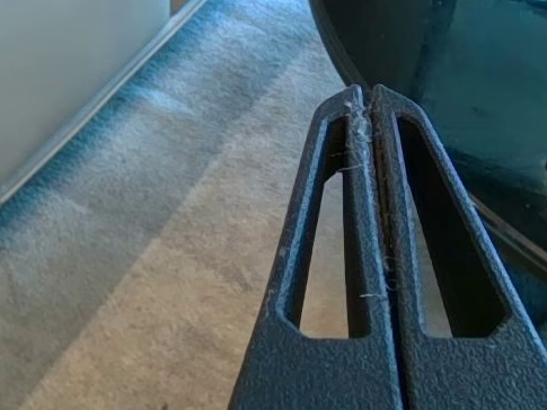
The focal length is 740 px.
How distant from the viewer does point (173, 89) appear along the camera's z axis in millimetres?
1197

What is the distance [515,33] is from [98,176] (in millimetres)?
666

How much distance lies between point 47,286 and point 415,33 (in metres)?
0.594

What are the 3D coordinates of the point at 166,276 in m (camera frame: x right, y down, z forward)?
(-0.139, 0.093, 0.976)

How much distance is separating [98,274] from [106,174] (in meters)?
0.174

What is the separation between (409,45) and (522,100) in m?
0.101

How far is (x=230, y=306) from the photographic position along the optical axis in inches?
37.46

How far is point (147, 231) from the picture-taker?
1.021 meters

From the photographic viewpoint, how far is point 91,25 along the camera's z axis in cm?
89.8

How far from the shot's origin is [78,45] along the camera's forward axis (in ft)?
2.920

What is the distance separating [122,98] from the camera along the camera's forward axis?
1188 mm

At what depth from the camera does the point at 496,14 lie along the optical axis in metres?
0.622

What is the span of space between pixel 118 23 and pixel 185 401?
48.0 cm

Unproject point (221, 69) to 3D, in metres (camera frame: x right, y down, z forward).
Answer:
(-0.087, -0.226, 1.230)

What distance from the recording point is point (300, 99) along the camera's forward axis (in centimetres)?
118.7

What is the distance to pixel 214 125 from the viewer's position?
1151mm

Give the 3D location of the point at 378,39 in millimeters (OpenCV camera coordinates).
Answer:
(86, -135, 596)
